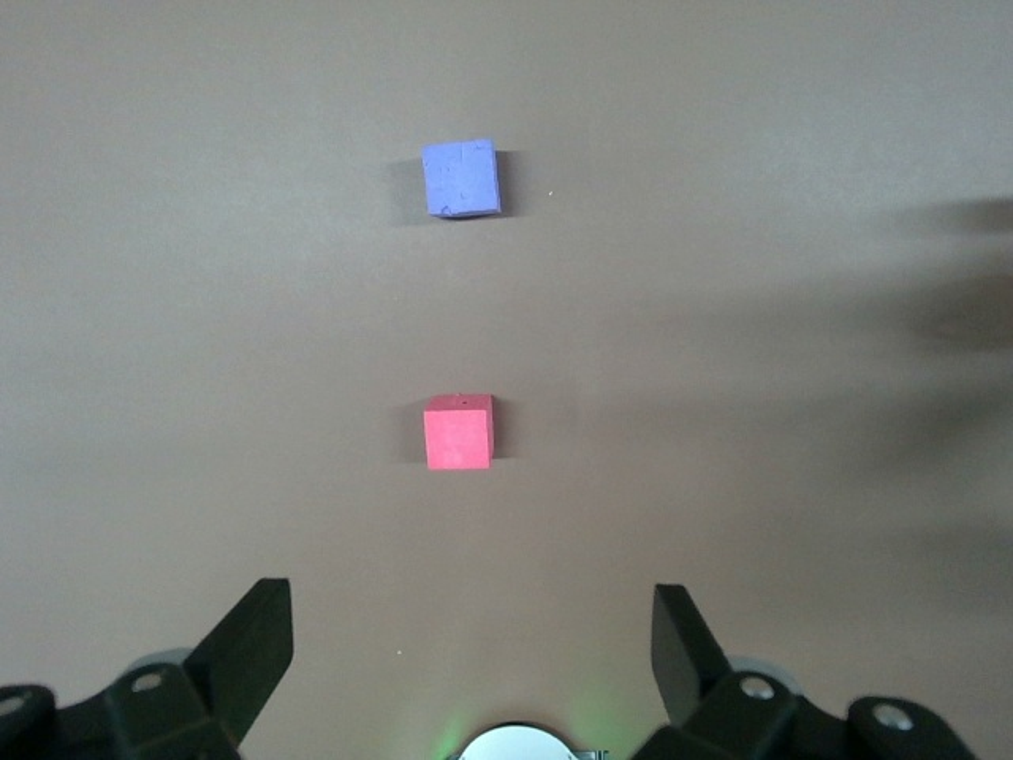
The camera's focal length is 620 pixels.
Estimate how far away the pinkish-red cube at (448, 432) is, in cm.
58.4
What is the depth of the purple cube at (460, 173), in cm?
51.0
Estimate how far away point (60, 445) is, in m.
0.659
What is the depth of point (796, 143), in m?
0.568
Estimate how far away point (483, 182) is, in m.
0.527
